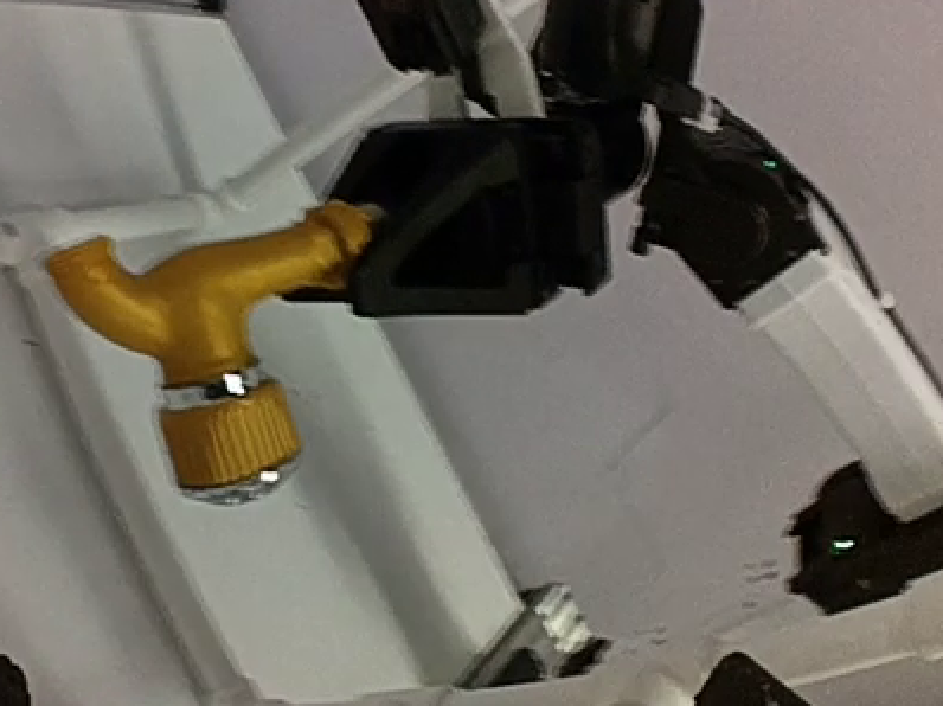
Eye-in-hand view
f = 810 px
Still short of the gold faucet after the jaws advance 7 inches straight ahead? no
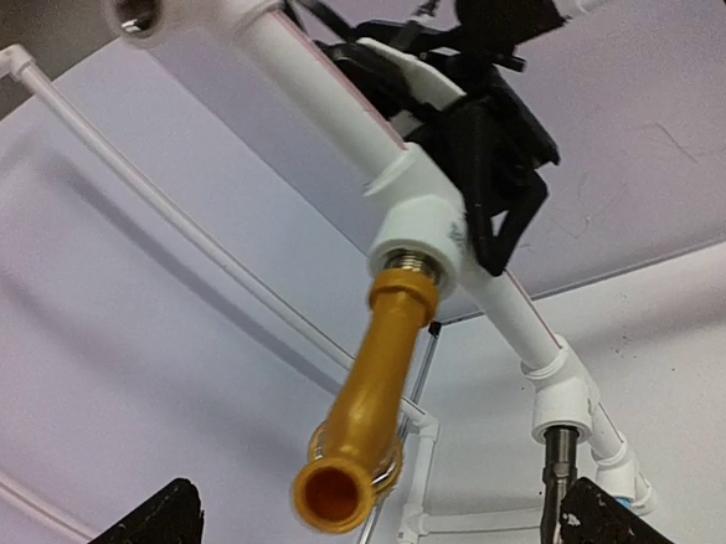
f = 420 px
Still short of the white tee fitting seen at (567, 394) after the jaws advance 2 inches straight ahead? yes
